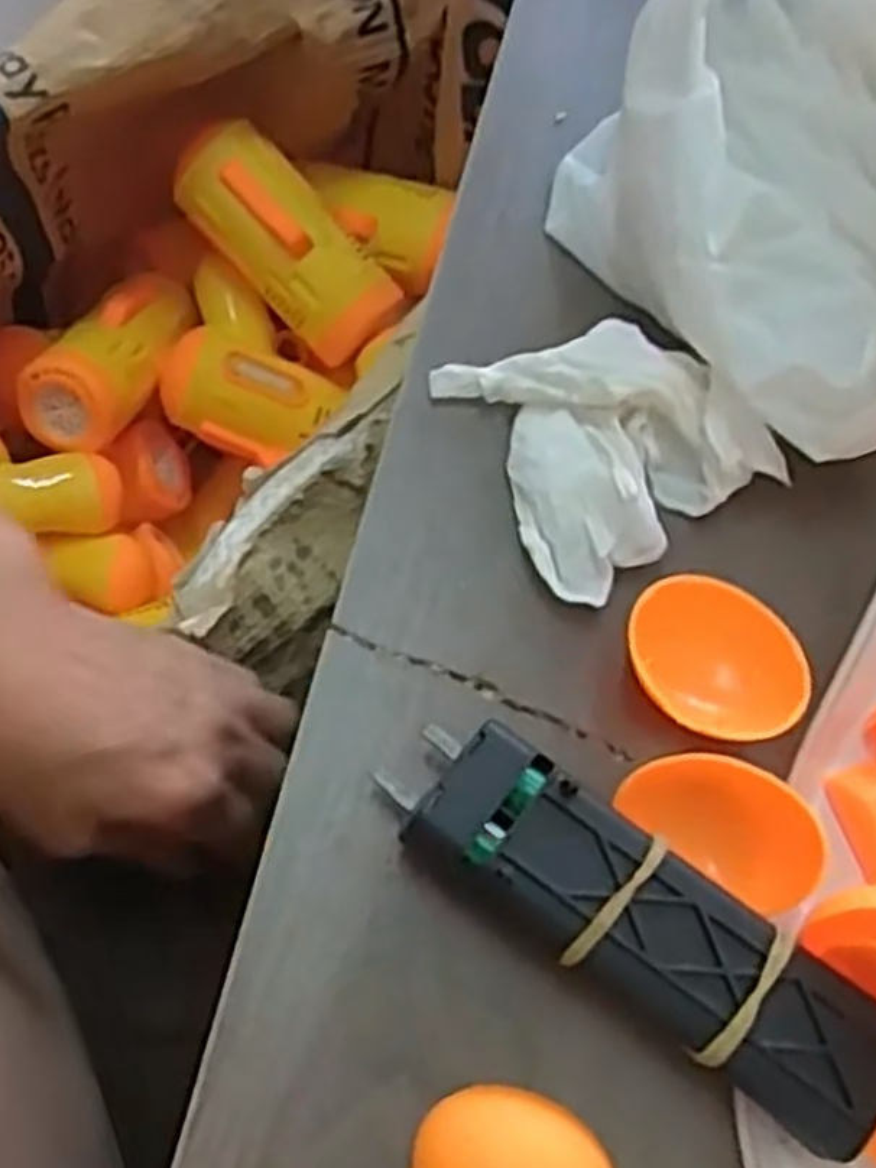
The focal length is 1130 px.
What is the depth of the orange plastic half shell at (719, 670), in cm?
26.7
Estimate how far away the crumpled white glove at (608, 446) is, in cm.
28.4
